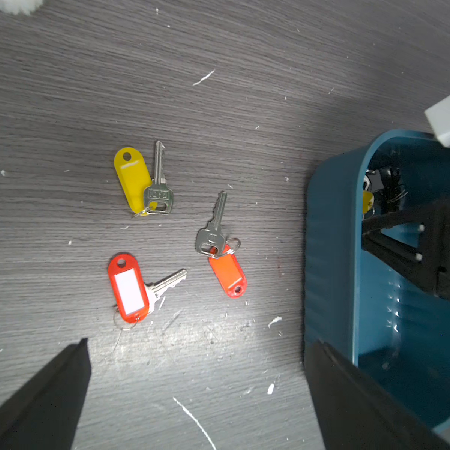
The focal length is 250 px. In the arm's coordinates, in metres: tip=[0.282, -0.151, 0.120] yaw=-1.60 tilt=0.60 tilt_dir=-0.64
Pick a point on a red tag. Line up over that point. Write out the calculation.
Red tag: at (123, 269)
Going straight down, the gripper lands at: (143, 291)
Gap right in the picture ≈ -0.014 m
Gap up in the picture ≈ 0.017 m
Picture right, in the arm's axes = (cos(yaw), sin(yaw)) = (cos(-1.60), sin(-1.60)) = (-0.029, -1.000)
Picture up, in the arm's axes = (-sin(yaw), cos(yaw)) = (1.000, -0.029)
Move = gap right × picture right + gap up × picture up = -0.014 × (-0.029, -1.000) + 0.017 × (1.000, -0.029) = (0.017, 0.014) m
Goal = tip + move = (0.282, -0.151) + (0.017, 0.014) = (0.299, -0.137) m
Length of the move = √(0.017² + 0.014²) = 0.022 m
Lined up to begin with (within 0.02 m)? 0.022 ≥ 0.02, so no
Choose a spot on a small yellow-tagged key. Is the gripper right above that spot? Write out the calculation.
Small yellow-tagged key: at (131, 167)
Going straight down, the gripper lands at: (143, 291)
Gap right in the picture ≈ -0.010 m
Gap up in the picture ≈ 0.087 m
Picture right, in the arm's axes = (cos(yaw), sin(yaw)) = (cos(-1.60), sin(-1.60)) = (-0.029, -1.000)
Picture up, in the arm's axes = (-sin(yaw), cos(yaw)) = (1.000, -0.029)
Move = gap right × picture right + gap up × picture up = -0.010 × (-0.029, -1.000) + 0.087 × (1.000, -0.029) = (0.087, 0.007) m
Goal = tip + move = (0.282, -0.151) + (0.087, 0.007) = (0.369, -0.144) m
Length of the move = √(0.087² + 0.007²) = 0.087 m
Lined up (within 0.02 m)? 0.087 ≥ 0.02, so no
